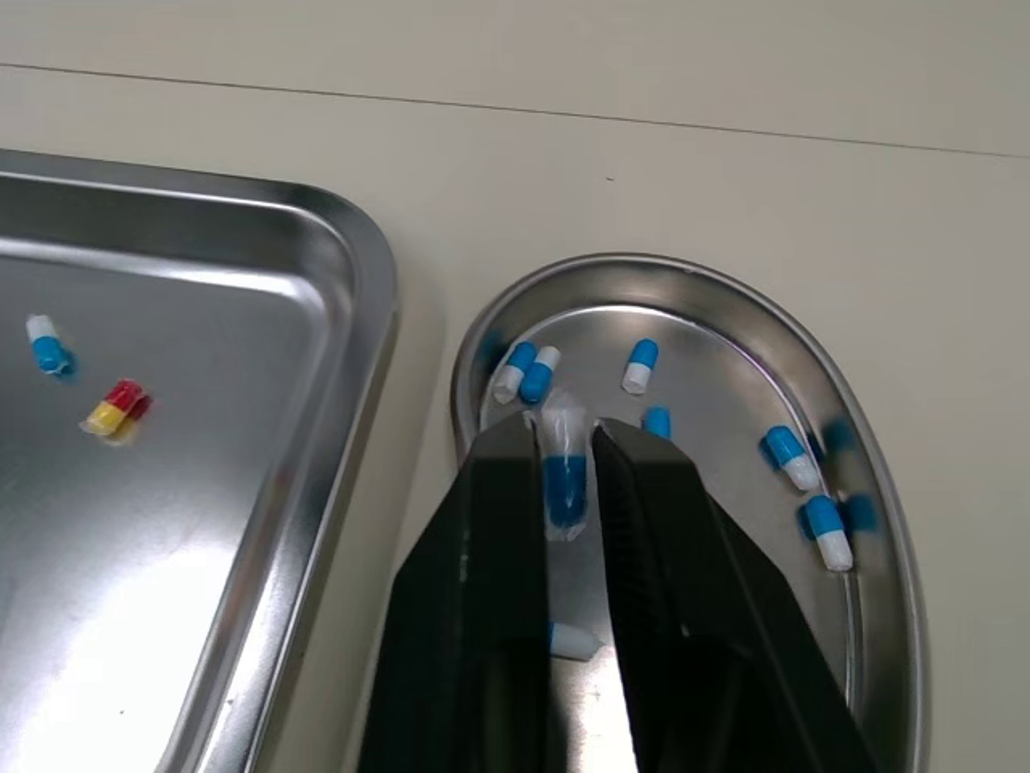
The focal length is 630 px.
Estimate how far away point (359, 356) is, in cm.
18.7
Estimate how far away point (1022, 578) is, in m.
0.17
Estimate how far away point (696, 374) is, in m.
0.21
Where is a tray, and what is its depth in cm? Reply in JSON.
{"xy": [742, 369], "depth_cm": 20.6}
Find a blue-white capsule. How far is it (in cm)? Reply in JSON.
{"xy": [795, 462], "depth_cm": 18.3}
